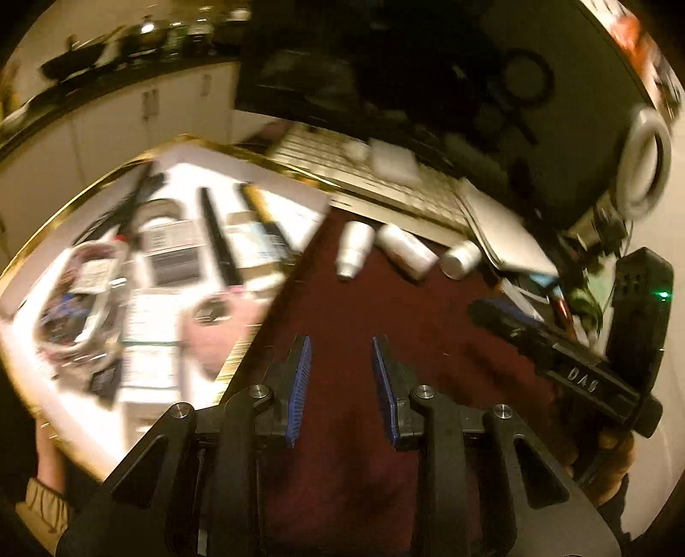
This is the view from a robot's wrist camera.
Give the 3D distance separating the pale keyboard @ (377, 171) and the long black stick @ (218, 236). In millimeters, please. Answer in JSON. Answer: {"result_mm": 219}
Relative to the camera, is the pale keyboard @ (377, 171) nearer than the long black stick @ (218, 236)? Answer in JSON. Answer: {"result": false}
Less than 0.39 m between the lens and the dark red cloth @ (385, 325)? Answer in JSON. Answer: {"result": true}
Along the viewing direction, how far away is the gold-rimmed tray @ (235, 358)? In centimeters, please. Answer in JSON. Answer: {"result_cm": 12.7}
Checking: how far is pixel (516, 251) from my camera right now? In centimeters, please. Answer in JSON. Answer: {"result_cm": 31.5}
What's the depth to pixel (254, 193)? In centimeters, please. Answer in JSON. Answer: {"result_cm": 26.7}
